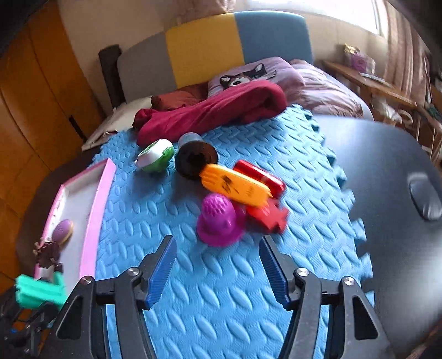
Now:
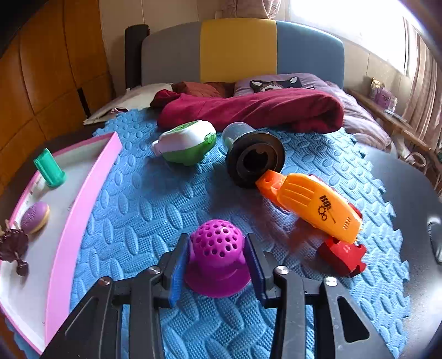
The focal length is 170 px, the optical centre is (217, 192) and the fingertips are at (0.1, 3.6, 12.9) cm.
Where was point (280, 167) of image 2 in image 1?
[215, 160]
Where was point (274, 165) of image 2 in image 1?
[209, 160]
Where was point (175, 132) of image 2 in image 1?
[144, 153]
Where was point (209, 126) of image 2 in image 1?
[165, 142]
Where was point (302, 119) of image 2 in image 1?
[245, 112]
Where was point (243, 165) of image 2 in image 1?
[187, 166]
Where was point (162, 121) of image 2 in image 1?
[140, 142]
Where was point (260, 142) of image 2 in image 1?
[194, 147]
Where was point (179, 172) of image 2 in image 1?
[154, 178]
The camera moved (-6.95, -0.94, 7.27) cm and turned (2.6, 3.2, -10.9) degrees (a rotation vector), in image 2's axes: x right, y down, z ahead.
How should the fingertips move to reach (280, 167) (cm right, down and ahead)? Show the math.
In image 1: (215, 160)
Lens distortion: small
With the camera's turn undone = (215, 160) rotated by (-2.6, -3.2, 10.9) degrees = (211, 167)
Shift in x = 211 - 280 = -69 px
Pixels from centre = 211 - 217 = -6 px
Depth = (focal length * move right - pixels from centre * move ahead) / shift = (170 * (-6.95) - (-6) * 7.27) / (-69) = (-1181.5 - (-43.62)) / (-69) = -1137.88 / (-69) = 16.5 cm
Right of the camera ~ 6.5 cm
Down from the camera ~ -2.6 cm
From the fingertips = (right, down, depth) - fingertips = (6.5, -2.6, 16.5) - (0.1, 3.6, 12.9) = (6.4, -6.2, 3.6) cm
Would the fingertips close on that exact spot? no
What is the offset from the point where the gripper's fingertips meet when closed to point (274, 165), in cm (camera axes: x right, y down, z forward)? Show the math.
In image 1: (209, 160)
Lens distortion: small
With the camera's turn undone = (209, 160) rotated by (-2.6, -3.2, 10.9) degrees = (205, 166)
Shift in x = 205 - 274 = -69 px
Pixels from centre = 205 - 217 = -12 px
Depth = (focal length * move right - pixels from centre * move ahead) / shift = (170 * (-6.95) - (-12) * 7.27) / (-69) = (-1181.5 - (-87.24)) / (-69) = -1094.26 / (-69) = 15.9 cm
Right of the camera ~ 5.6 cm
Down from the camera ~ -2.7 cm
From the fingertips = (right, down, depth) - fingertips = (5.6, -2.7, 15.9) - (0.1, 3.6, 12.9) = (5.5, -6.3, 3.0) cm
Would the fingertips close on that exact spot? no
